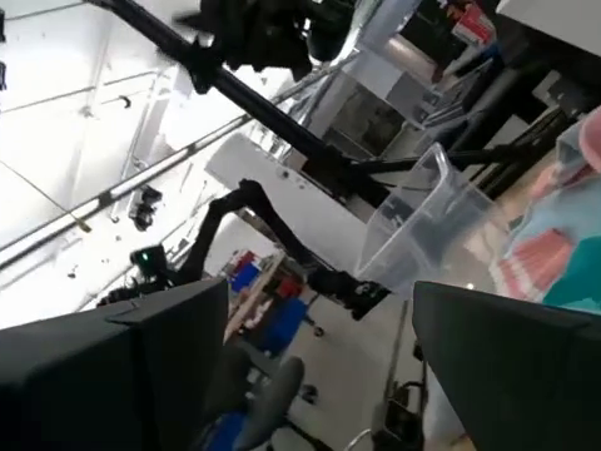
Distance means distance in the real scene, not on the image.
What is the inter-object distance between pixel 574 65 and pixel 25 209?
4.05 m

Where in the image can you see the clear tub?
(420,226)

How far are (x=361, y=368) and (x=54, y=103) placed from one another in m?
3.25

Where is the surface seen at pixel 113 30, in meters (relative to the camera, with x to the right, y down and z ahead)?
(-1.617, -1.681, 3.439)

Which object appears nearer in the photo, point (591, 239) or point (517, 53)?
point (591, 239)

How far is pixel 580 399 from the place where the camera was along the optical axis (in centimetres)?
6.2

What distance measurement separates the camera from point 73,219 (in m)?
2.94

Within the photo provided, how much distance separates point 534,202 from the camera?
16.15 inches

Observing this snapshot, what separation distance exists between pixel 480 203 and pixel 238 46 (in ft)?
1.17

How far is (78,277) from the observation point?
14.510 ft

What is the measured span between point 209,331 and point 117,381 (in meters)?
0.04

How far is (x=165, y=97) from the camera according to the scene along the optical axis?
441.8 cm

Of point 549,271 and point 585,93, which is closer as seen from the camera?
point 549,271

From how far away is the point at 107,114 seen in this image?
386.1cm

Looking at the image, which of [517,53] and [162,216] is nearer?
[517,53]

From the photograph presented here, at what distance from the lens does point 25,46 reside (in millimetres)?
2718

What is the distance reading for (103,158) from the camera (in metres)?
4.10

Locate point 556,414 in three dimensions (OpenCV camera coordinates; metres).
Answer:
(0.041, 0.030, 0.067)
